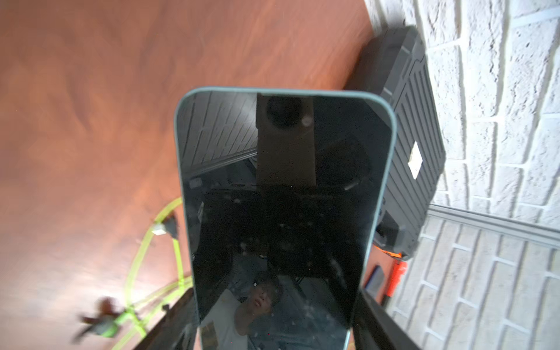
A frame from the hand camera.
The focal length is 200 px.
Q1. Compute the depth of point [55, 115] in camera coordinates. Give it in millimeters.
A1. I'd say 135 mm.

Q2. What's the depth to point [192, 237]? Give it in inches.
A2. 2.9 in or so.

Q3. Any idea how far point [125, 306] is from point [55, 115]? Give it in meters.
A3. Approximately 0.158 m.

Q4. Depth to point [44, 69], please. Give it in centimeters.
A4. It's roughly 12.9 cm from the lens.

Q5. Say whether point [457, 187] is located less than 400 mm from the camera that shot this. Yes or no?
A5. No

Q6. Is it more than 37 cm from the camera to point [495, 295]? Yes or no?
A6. Yes

